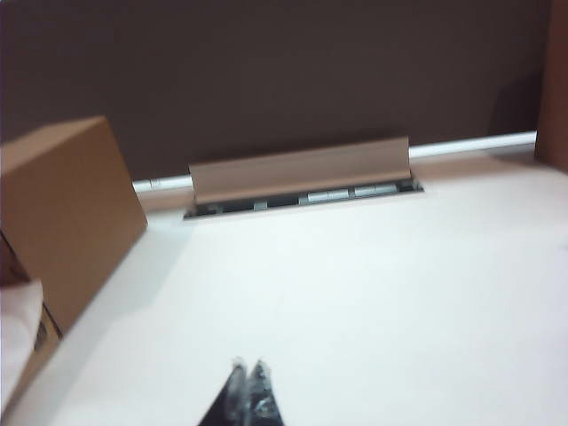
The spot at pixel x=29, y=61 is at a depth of 0.65 m.
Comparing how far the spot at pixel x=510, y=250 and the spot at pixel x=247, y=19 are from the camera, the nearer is the spot at pixel x=510, y=250.
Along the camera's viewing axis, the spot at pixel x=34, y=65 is 0.65 m out.
